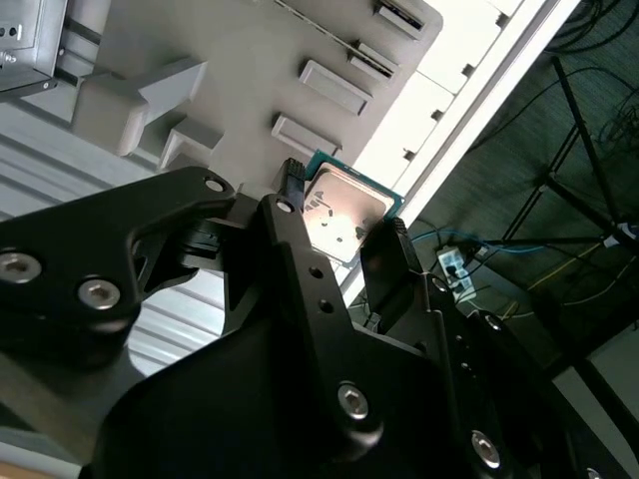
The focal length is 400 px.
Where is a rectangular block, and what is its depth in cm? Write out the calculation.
Location: (316, 75)
Edges: (303, 68), (365, 106)
Size in the image = √((365 - 303)² + (106 - 68)²) = 73 px
Physical size ≈ 5.5 cm
Distance from the camera = focal length · physical size / size in the image = 400 · 5.5 / 73 = 30.1 cm
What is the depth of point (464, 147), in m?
0.34
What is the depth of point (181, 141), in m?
0.31
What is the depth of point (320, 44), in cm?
29.5
